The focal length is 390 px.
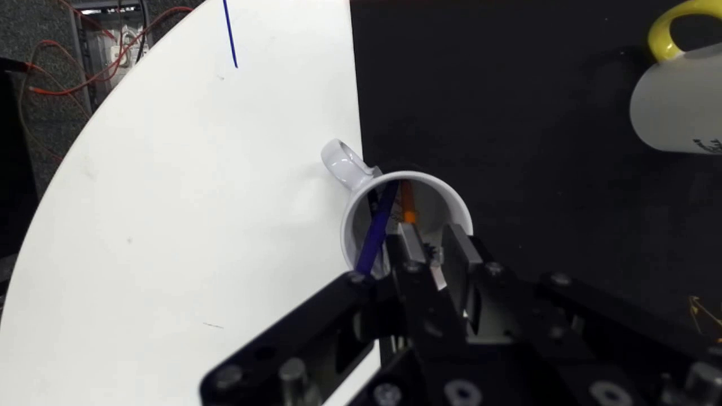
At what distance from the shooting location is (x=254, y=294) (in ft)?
1.230

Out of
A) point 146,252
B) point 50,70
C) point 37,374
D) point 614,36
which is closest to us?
point 614,36

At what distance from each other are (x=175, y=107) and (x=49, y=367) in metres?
0.300

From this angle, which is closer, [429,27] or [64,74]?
[429,27]

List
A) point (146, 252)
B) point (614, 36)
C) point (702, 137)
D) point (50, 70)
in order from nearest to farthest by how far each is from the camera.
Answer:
point (702, 137), point (614, 36), point (146, 252), point (50, 70)

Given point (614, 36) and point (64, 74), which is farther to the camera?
point (64, 74)

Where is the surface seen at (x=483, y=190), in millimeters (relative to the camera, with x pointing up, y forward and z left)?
(11, 348, -115)

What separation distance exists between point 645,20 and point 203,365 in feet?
1.670

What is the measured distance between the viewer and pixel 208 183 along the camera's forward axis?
355 mm

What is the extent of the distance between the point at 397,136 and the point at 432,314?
26.0 cm

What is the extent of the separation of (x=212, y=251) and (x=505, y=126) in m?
0.292

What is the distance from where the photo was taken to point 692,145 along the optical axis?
0.946 feet

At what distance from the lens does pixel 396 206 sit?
344 millimetres

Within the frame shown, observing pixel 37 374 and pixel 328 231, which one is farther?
pixel 37 374

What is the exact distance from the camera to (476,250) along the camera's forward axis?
14.3cm

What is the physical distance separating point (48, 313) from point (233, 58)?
1.024ft

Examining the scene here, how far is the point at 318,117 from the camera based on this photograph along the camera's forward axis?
0.341 metres

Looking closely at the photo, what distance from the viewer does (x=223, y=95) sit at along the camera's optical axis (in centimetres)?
34.0

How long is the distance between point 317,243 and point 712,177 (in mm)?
357

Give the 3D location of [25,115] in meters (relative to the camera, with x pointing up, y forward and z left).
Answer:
(0.242, 1.071, 0.913)

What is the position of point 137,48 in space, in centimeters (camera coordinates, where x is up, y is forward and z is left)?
(41.7, 104.7, 58.9)

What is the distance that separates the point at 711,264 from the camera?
35.5cm

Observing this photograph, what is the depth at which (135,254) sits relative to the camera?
0.370 m
